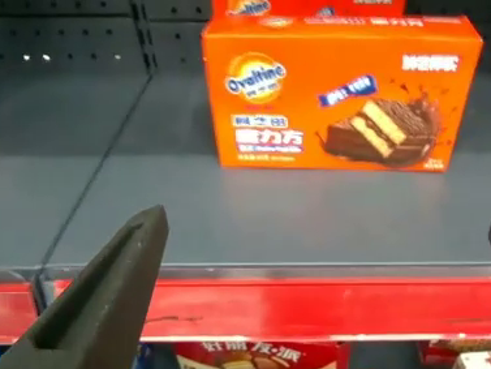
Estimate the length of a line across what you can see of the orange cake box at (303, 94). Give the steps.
True size ≈ 17.7 cm
Edges: (210, 94), (466, 94)
Apparent size = 466 − 210 = 256 px
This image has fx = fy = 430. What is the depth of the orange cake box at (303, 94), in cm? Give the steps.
Distance = focal length × true size ÷ apparent size = 430 × 17.7 ÷ 256 = 29.7 cm
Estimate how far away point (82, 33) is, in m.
0.442
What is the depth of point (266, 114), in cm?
30.3
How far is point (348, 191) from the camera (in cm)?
31.4
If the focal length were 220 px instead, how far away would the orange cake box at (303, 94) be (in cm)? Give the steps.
Distance = focal length × true size ÷ apparent size = 220 × 17.7 ÷ 256 = 15.2 cm
